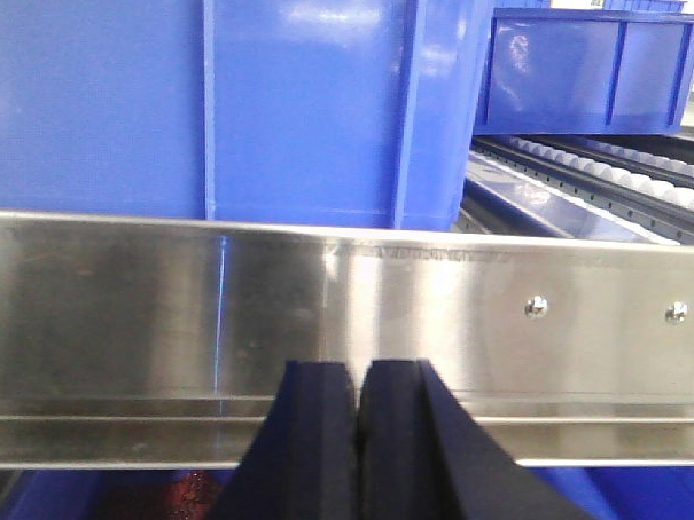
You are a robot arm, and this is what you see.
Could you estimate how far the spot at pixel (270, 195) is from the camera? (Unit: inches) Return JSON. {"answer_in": 9.1}
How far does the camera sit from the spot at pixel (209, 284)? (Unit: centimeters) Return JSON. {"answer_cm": 21.1}
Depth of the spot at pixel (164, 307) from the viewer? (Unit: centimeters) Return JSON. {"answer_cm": 21.1}
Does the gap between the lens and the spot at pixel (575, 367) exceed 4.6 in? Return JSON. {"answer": true}
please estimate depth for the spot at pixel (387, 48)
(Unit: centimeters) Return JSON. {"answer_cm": 21.5}
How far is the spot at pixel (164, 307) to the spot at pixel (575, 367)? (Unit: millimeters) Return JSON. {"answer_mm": 164}
